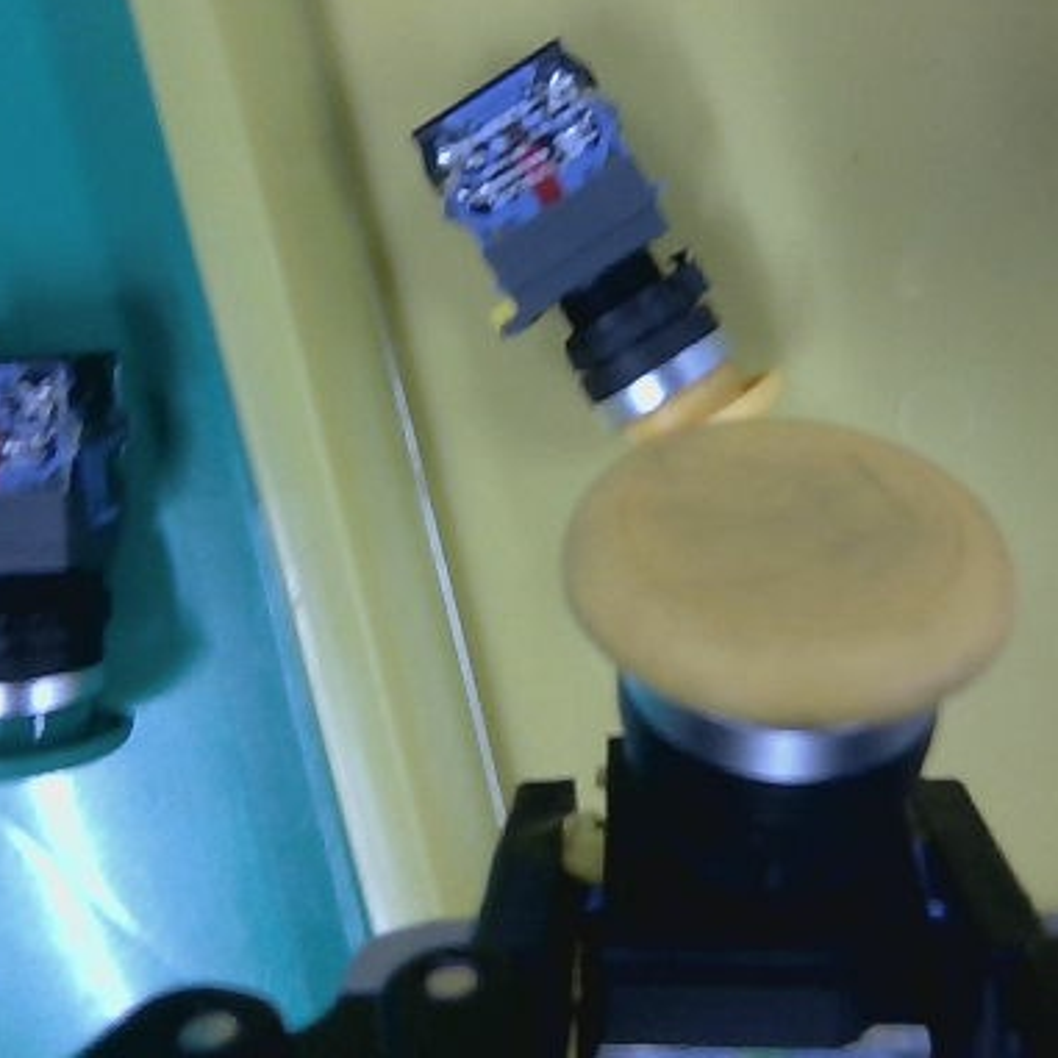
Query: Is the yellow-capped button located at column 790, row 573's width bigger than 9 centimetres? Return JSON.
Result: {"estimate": false}
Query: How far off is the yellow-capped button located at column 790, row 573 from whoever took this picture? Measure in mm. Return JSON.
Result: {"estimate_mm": 120}
